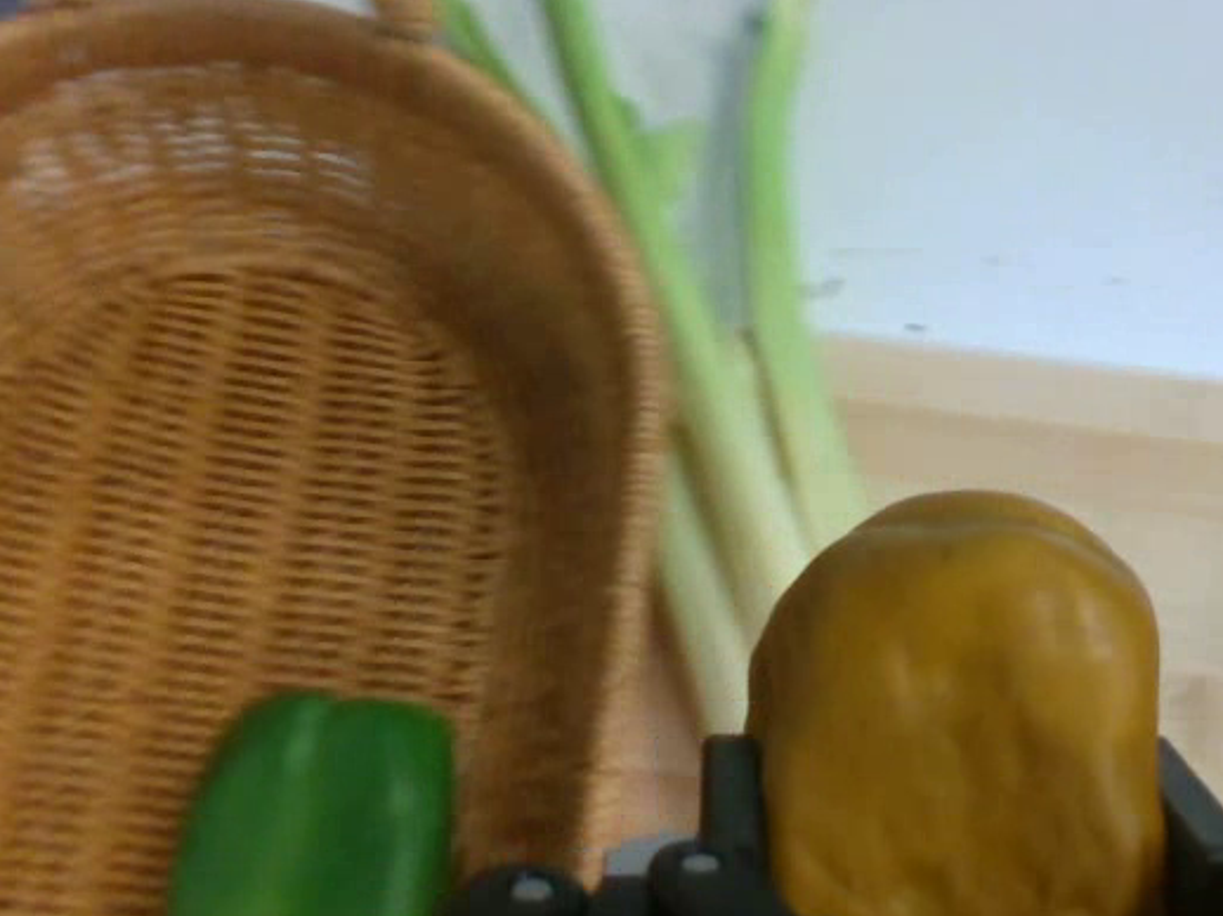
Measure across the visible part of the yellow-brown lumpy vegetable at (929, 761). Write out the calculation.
Actual size ≈ 4.1 cm
Endpoints: (764, 767), (1156, 755)
Apparent size = √((1156 − 764)² + (767 − 755)²) = 392 px
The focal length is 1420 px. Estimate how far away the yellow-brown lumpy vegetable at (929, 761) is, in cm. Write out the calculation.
Distance = focal length × actual size / apparent size = 1420 × 4.1 / 392 = 14.9 cm
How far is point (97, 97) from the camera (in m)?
0.407
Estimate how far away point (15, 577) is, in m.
0.410
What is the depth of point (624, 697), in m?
0.330
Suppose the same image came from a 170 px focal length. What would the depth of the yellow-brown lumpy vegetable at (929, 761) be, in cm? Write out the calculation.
Distance = focal length × actual size / apparent size = 170 × 4.1 / 392 = 1.8 cm
